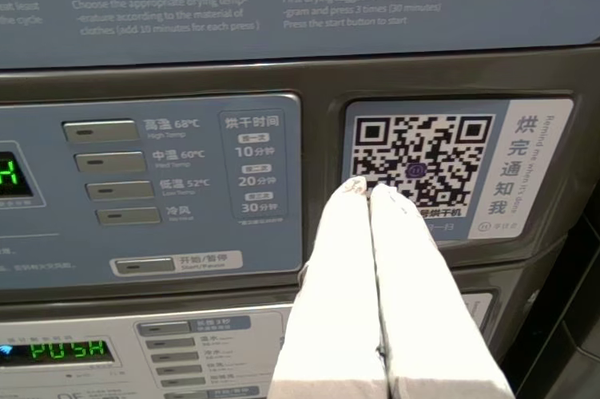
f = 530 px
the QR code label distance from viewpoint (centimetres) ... 23.3
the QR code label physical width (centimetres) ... 9.7
